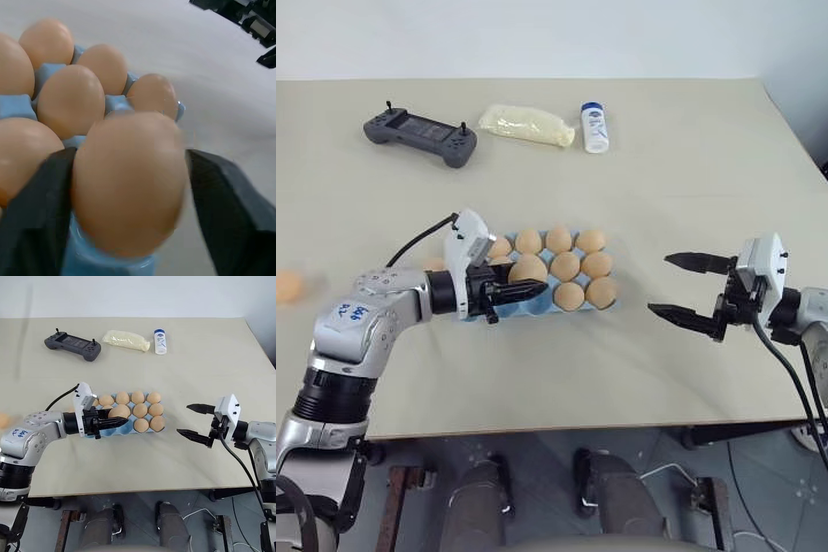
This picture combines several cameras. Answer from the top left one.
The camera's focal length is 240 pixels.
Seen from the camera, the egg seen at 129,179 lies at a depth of 73mm.
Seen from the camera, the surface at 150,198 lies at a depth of 74mm.
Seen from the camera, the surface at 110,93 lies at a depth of 171mm.
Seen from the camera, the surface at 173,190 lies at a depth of 77mm.
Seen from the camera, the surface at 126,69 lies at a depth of 183mm.
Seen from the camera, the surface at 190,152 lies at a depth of 94mm.
